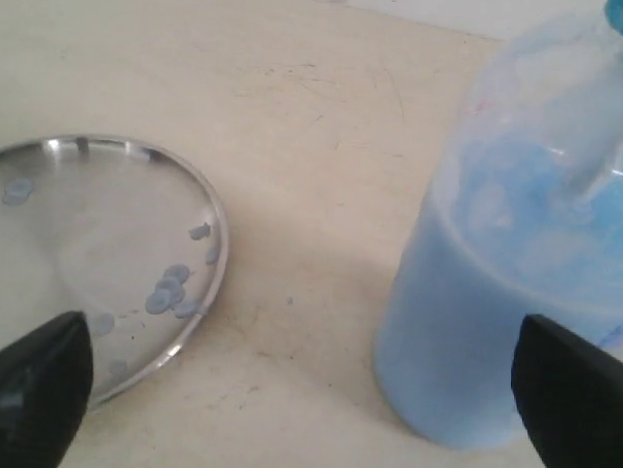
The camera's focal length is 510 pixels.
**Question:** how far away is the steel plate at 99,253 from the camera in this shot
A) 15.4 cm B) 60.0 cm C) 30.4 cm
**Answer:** C

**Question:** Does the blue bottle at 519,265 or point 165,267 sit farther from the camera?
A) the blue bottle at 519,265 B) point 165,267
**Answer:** B

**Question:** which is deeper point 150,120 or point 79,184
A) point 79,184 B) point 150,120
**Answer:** B

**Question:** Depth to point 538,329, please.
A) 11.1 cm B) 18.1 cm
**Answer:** A

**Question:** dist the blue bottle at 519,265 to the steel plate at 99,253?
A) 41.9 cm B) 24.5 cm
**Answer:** B

